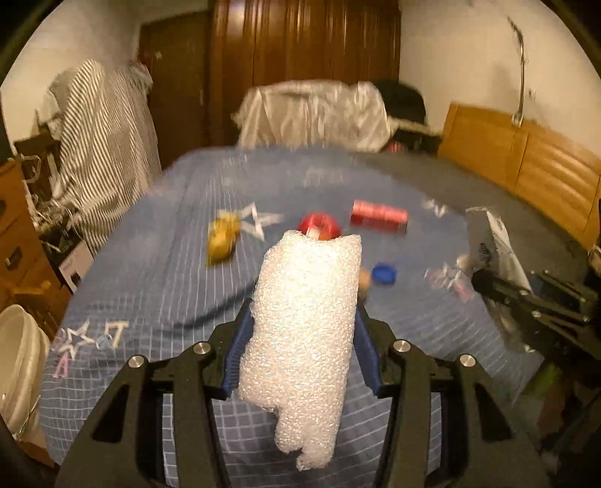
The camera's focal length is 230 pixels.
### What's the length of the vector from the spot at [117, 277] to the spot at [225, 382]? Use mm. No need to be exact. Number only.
342

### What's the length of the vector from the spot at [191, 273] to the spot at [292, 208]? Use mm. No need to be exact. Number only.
284

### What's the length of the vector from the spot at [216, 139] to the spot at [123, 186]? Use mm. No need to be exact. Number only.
1015

